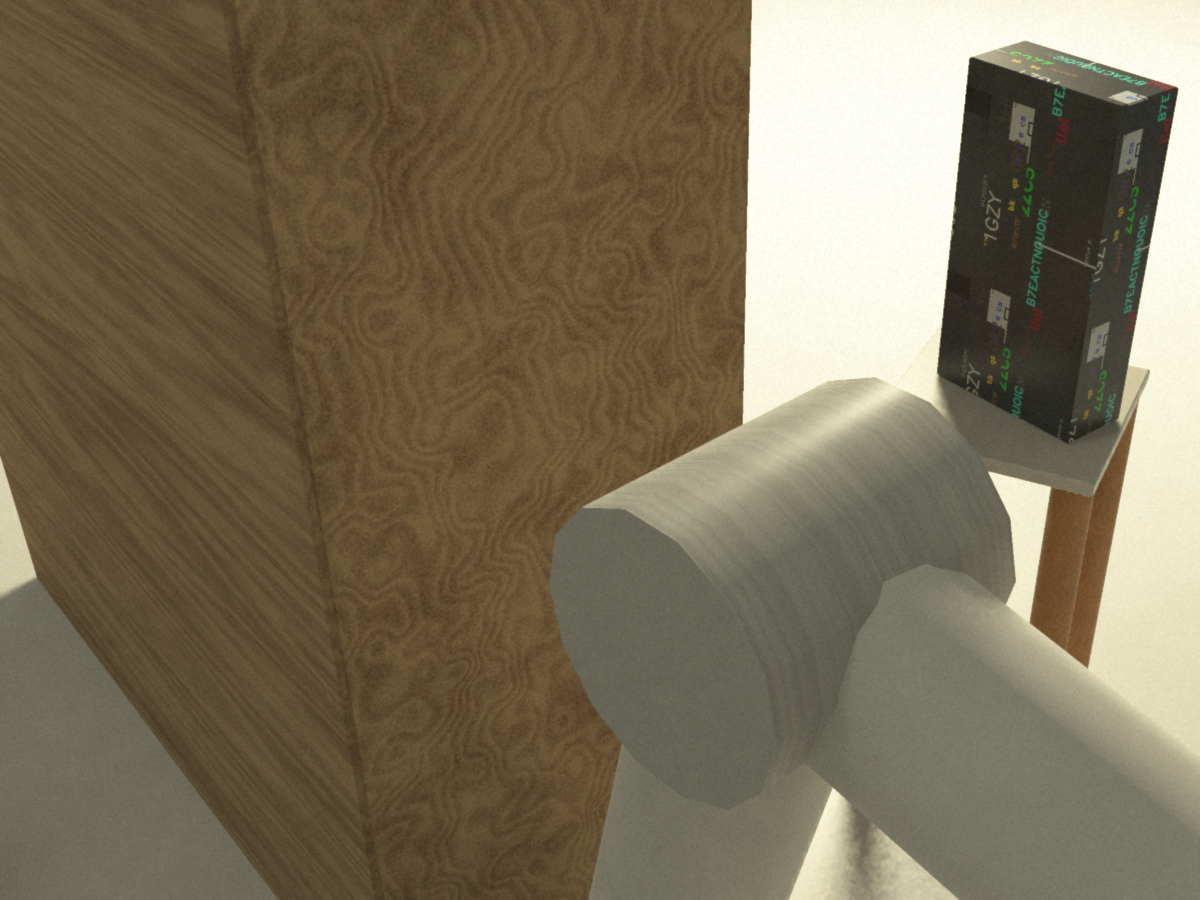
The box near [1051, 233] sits 70.9 cm from the camera.
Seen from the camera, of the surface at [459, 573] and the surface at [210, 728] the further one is the surface at [210, 728].
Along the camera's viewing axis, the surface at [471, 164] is 53.1 cm out.
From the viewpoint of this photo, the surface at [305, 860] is 74.7 cm away.
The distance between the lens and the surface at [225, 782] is 82.9 cm.
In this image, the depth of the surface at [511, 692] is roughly 66.5 cm.
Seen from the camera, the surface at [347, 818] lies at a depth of 66.0 cm.
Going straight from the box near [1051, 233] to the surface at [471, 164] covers 31.5 cm.
